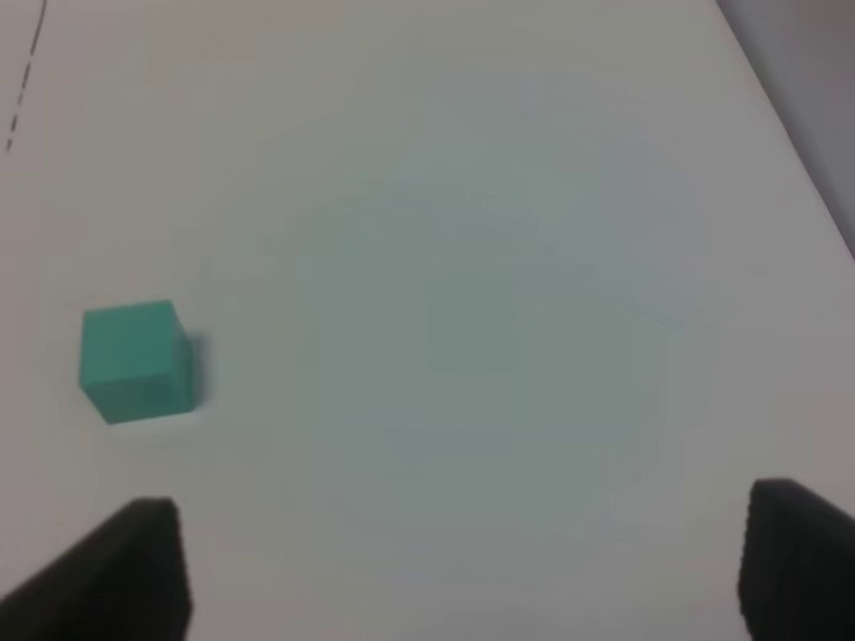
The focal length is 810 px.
- TCP to the teal cube along tool axis: 9.7 inches.
- the teal cube left-right relation to gripper: Left.
